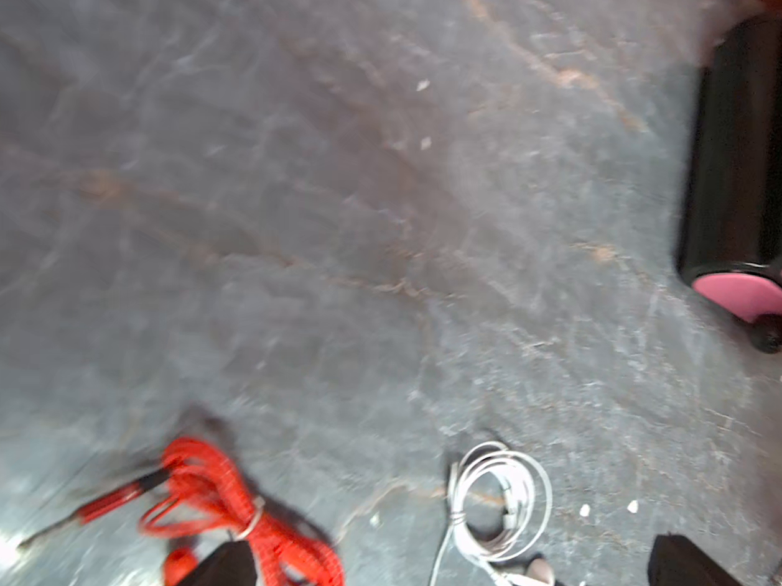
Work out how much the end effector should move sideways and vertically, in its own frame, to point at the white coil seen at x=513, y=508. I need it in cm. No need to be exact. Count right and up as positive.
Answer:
[3, -11]
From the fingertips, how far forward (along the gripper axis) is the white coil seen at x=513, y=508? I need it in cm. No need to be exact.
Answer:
11
